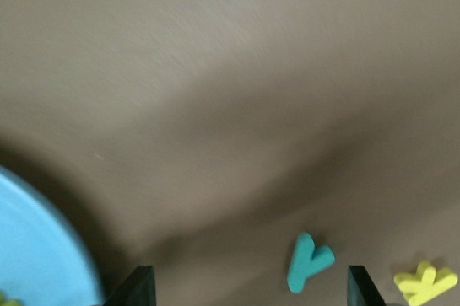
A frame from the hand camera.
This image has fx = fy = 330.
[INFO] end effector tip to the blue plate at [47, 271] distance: 11.1 centimetres
